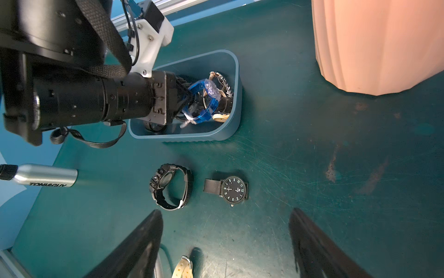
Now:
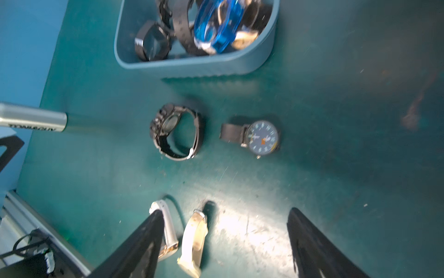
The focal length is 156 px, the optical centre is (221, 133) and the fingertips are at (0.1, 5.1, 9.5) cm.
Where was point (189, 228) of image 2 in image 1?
[176, 273]
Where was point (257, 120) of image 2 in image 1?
[229, 176]
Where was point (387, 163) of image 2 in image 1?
[321, 207]
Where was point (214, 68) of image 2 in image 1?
[200, 138]
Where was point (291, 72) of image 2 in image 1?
[253, 139]
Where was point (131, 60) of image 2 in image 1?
[140, 132]
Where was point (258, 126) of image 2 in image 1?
[230, 180]
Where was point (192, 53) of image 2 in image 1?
[184, 128]
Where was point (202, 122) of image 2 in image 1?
[191, 177]
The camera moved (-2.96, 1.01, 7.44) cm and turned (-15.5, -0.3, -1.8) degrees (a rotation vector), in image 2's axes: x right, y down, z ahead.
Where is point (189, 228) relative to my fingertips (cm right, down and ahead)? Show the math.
Same point in image 1: (176, 273)
Lens distortion: small, but non-square pixels can throw off triangulation
Depth ≈ 19.1 cm
Right of the camera ≈ -3.9 cm
Down from the camera ≈ 10.9 cm
Offset = (right, down, depth) - fingertips = (-3.9, 10.9, 19.1) - (0.1, 5.1, 9.5) = (-4.0, 5.8, 9.6) cm
Would closing now pinch that exact spot? no
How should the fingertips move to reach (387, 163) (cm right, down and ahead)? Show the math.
Same point in image 1: (321, 207)
Lens distortion: small
Corrected for the turn = (321, 207) rotated by (15.5, 0.3, 1.8) degrees = (312, 163)
Shift in x = 312 - 387 = -75 px
Pixels from centre = 312 - 221 = 91 px
Depth = (focal length · move right - pixels from centre · move ahead) / shift = (156 · (-2.96) - 91 · 7.44) / (-75) = (-461.76 - 677.04) / (-75) = -1138.8 / (-75) = 15.2 cm
Right of the camera ≈ 16.3 cm
Down from the camera ≈ 2.8 cm
Offset = (right, down, depth) - fingertips = (16.3, 2.8, 15.2) - (0.1, 5.1, 9.5) = (16.2, -2.3, 5.7) cm
Would closing now pinch that exact spot? no
